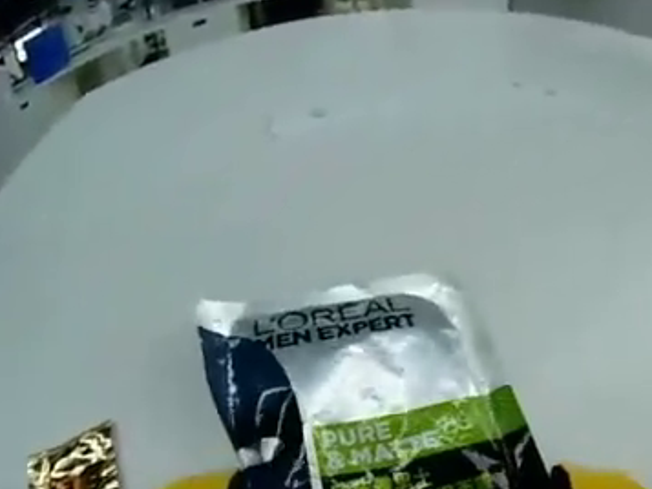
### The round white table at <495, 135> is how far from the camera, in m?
0.261 meters

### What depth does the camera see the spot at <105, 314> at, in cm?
19.0 centimeters

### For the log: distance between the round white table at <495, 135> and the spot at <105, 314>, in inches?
11.2 inches

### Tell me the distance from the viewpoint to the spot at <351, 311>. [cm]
14.4 centimeters

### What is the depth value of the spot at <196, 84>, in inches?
18.9 inches

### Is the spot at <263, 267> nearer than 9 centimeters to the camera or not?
no

